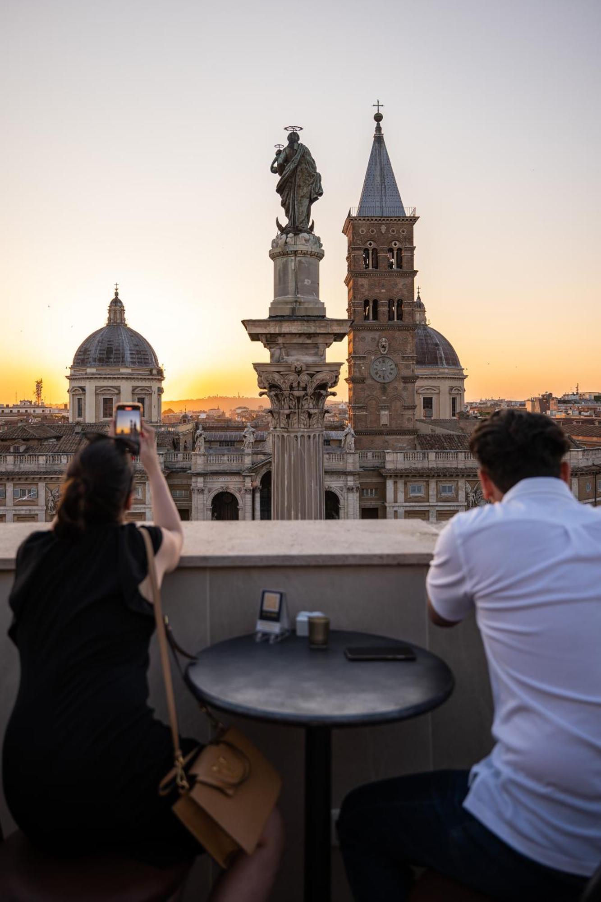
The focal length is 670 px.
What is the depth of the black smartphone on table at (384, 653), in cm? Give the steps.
Edge pixels: (344, 653), (415, 653)
Actual size ≈ 20.1 cm
Size in pixels = 415 - 344 = 71 px
Depth = focal length × actual size / size in pixels = 670 × 20.1 / 71 = 189.7 cm
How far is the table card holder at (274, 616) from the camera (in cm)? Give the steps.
Edge pixels: (278, 590), (270, 643)
Actual size ≈ 16.5 cm
Size in pixels = √((278 - 270)² + (643 - 590)²) = 54 px
Depth = focal length × actual size / size in pixels = 670 × 16.5 / 54 = 204.7 cm
